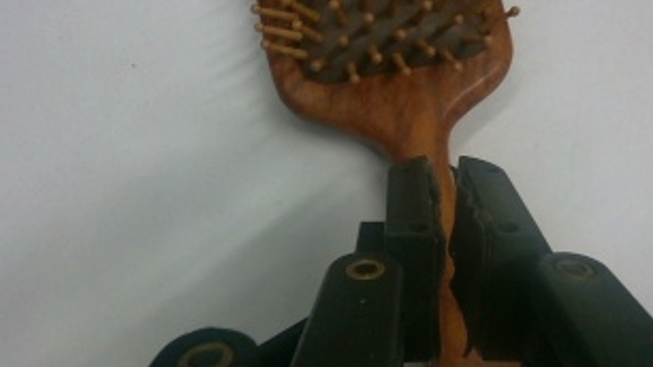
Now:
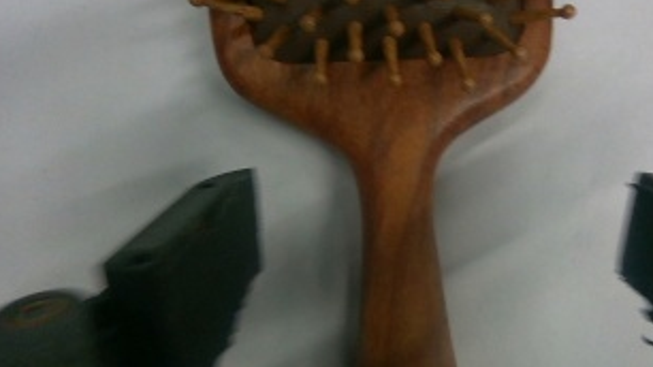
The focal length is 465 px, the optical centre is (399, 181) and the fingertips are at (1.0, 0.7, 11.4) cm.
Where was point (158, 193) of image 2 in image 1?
[241, 204]
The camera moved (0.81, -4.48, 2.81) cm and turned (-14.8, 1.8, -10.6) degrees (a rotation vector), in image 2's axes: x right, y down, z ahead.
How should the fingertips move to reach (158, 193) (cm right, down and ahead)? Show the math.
Same point in image 1: (241, 204)
Lens distortion: small
With the camera's turn undone = (241, 204) rotated by (14.8, -1.8, 10.6) degrees = (229, 50)
Shift in y = 50 - 193 = -143 px
Pixels from centre = 50 - 181 = -131 px
Depth = (focal length * move down - pixels from centre * move ahead) / shift = (465 * (-4.48) - (-131) * 2.81) / (-143) = (-2083.2 - (-368.11)) / (-143) = -1715.09 / (-143) = 12.0 cm
Right of the camera = (x - centre x) * depth / focal length = (158 - 399) * 12.0 / 465 = -6.2 cm
Down from the camera = (y - centre y) * depth / focal length = (193 - 181) * 12.0 / 465 = 0.3 cm
Offset = (right, down, depth) - fingertips = (-6.2, 0.3, 12.0) - (1.0, 0.7, 11.4) = (-7.2, -0.4, 0.6) cm
Would closing now pinch that exact spot? no
